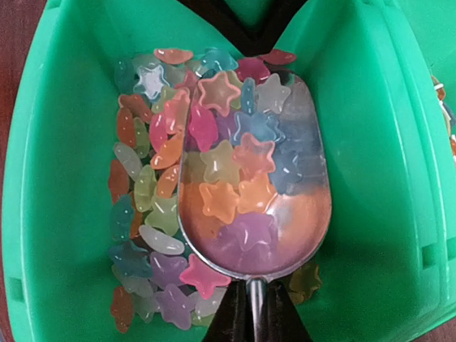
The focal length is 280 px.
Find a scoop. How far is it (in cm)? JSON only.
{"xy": [254, 195], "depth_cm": 10.3}
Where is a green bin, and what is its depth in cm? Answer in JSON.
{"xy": [384, 27], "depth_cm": 8.3}
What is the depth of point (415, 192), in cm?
7.1
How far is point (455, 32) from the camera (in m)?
0.13
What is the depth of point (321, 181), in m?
0.10
